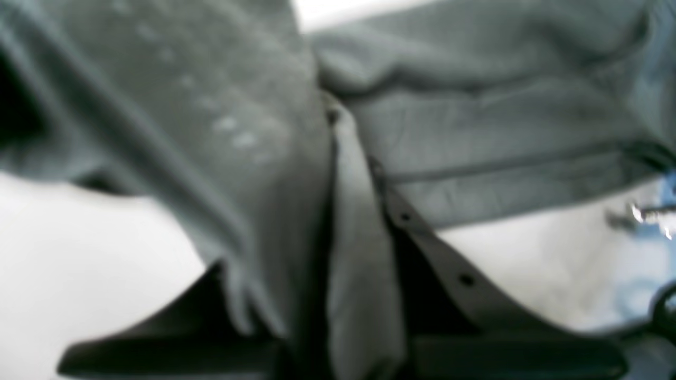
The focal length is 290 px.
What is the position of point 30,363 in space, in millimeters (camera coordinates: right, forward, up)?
(-250, 222, -137)

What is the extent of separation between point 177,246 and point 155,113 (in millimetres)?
97

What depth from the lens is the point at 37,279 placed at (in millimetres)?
199

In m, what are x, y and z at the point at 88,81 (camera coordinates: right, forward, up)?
(-0.118, 0.131, 0.052)

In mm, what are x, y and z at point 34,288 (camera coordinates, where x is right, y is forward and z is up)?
(-222, 201, -69)

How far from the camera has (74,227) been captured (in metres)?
0.188

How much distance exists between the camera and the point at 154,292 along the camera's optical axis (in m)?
0.208

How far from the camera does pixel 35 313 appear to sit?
0.208 metres

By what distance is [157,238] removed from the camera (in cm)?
19.2

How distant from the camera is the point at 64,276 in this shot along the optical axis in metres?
0.199

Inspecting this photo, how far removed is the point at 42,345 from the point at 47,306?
1.59 inches

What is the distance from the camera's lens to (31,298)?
203mm

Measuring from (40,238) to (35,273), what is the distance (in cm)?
3.0

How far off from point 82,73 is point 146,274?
0.136m

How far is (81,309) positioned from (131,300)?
0.126 ft

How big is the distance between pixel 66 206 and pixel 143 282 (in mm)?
69

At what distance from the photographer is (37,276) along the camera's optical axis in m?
0.198

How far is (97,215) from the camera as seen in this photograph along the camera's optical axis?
0.602 feet
